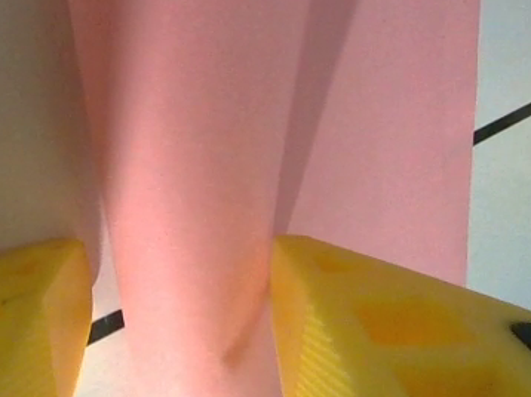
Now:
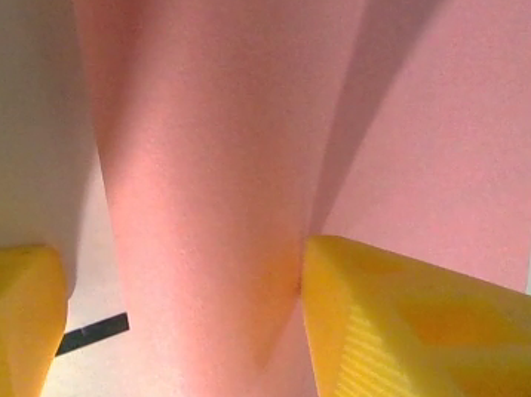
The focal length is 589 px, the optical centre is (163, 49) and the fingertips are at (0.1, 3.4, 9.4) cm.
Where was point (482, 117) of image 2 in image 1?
[422, 104]
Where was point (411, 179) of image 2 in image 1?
[358, 171]
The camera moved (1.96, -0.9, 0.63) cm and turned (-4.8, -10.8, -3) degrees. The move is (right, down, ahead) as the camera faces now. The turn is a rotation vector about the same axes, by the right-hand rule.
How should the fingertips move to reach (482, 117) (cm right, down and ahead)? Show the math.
In image 1: (422, 104)
Lens distortion: small
Corrected for the turn = (422, 104) rotated by (4.8, 10.8, 3) degrees = (564, 76)
Disparity in x = 564 − 482 = 82 px
Pixels from centre = 564 − 163 = 401 px
Depth = (focal length × move right − pixels from centre × move ahead) / disparity = (589 × 1.96 − 401 × 0.63) / 82 = (1154.44 − 252.63) / 82 = 901.81 / 82 = 11.0 cm
Right of the camera = (x − centre x) × depth / focal length = (482 − 163) × 11.0 / 589 = 6.0 cm
Down from the camera = (y − centre y) × depth / focal length = (117 − 49) × 11.0 / 589 = 1.3 cm
From the fingertips = (right, down, depth) − fingertips = (6.0, 1.3, 11.0) − (0.1, 3.4, 9.4) = (5.9, -2.1, 1.6) cm
Between the fingers? no
